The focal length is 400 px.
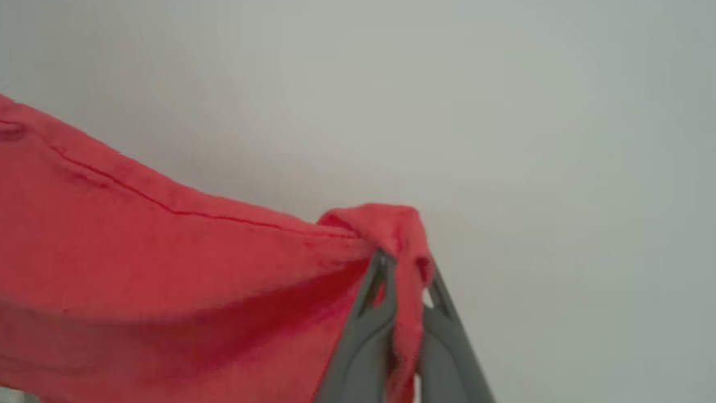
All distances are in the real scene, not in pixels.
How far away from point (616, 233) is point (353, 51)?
0.217m

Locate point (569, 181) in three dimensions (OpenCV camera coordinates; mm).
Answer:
(142, -14, 257)

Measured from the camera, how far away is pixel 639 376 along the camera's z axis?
293mm

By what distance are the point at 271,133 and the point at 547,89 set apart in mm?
202

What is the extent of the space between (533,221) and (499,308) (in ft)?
0.273

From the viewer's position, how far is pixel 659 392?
293mm

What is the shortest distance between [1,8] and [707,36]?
54.1 cm

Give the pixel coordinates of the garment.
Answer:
(124, 286)

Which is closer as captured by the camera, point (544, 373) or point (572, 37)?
point (572, 37)

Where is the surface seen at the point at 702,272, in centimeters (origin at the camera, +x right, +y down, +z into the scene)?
(23.8, 4.8, 24.7)

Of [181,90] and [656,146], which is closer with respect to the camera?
[656,146]

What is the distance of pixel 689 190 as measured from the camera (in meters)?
0.247

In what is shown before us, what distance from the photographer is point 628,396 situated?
0.304m

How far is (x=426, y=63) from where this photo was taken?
26.0 centimetres

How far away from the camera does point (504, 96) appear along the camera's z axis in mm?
258

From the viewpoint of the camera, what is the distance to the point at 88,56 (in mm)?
352

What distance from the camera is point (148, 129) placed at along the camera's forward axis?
0.360m
